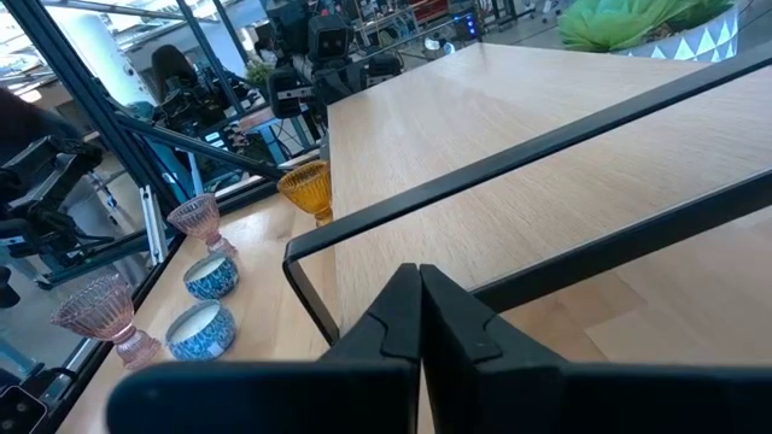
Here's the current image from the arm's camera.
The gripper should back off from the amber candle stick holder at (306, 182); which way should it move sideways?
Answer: right
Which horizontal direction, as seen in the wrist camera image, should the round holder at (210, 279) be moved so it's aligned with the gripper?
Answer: right
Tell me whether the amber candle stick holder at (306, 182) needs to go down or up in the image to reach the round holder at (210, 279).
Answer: down
